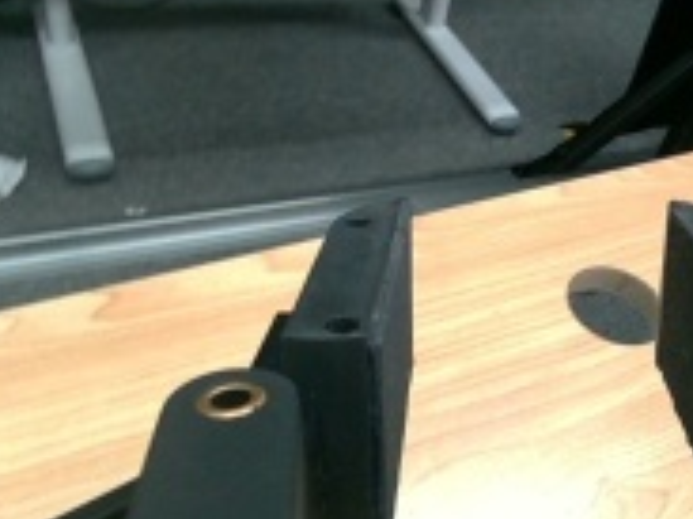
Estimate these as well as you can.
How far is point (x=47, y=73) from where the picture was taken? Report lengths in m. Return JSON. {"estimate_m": 1.5}
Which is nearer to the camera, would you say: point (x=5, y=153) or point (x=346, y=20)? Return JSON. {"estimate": "point (x=5, y=153)"}
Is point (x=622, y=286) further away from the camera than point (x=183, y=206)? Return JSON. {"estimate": false}
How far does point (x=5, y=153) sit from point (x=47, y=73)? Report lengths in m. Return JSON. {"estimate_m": 0.2}
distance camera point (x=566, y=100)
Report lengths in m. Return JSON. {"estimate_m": 1.7}
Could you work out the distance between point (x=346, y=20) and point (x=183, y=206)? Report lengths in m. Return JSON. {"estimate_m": 0.7}
